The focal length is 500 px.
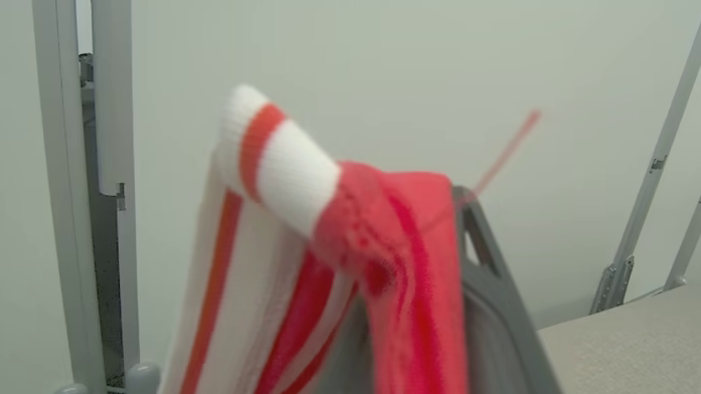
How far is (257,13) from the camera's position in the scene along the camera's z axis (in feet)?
1.864

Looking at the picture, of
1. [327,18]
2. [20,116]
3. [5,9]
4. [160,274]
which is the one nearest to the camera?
[5,9]

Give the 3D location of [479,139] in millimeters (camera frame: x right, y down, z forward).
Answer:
(216, -99, 808)

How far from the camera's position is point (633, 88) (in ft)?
3.094

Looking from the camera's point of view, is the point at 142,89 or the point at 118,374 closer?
the point at 142,89

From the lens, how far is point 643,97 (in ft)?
3.196

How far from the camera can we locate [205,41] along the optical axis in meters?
0.561

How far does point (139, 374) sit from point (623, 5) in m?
0.979

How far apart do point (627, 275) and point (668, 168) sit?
29.6cm

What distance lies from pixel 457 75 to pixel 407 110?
0.096 m

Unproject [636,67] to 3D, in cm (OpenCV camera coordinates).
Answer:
(58.5, -26.8, 91.5)

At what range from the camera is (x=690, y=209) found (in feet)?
3.211

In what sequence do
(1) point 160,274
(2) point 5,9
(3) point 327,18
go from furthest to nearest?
(1) point 160,274 > (3) point 327,18 > (2) point 5,9

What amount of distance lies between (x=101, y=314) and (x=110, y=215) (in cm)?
13.9

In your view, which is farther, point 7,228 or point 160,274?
point 160,274

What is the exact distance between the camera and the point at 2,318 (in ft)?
2.001

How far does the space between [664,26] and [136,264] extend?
1.023 meters

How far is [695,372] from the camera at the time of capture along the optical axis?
552 mm

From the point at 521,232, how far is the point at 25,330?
0.793 meters

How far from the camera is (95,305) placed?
25.86 inches

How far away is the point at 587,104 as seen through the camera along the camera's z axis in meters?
0.893

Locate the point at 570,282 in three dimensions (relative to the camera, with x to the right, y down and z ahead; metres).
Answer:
(0.540, 0.215, 1.149)

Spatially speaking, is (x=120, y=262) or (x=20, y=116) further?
(x=120, y=262)
